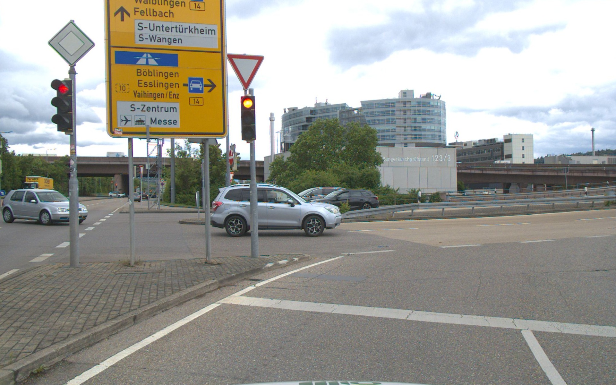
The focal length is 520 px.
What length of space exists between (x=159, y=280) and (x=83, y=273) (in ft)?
5.27

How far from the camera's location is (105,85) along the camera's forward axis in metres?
9.58

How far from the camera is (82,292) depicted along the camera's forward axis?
22.6ft

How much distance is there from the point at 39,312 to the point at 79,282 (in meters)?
2.04

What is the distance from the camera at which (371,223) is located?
2356 centimetres

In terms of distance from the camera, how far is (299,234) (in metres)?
17.4

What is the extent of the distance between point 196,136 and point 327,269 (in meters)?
3.55

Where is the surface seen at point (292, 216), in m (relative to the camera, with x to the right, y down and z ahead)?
(-0.68, 0.87, 17.38)

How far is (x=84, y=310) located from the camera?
598cm

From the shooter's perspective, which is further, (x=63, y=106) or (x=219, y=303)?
(x=63, y=106)

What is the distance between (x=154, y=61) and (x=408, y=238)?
9711mm

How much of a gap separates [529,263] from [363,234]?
25.2 feet

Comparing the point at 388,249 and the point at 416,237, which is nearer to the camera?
the point at 388,249

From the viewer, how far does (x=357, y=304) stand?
6820 millimetres

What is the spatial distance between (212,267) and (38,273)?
9.52 feet

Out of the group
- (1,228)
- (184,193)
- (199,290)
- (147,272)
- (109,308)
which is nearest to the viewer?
(109,308)

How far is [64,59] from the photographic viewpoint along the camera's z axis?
9620mm

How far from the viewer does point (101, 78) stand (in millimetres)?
9638

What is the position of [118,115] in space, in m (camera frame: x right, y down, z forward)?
(-3.66, -1.32, 9.72)

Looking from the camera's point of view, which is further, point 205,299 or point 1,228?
point 1,228

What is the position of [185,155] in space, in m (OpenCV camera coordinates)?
(-15.65, -4.04, 63.79)

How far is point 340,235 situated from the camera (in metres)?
17.4

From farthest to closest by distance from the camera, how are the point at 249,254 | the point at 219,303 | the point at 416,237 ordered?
the point at 416,237 > the point at 249,254 > the point at 219,303
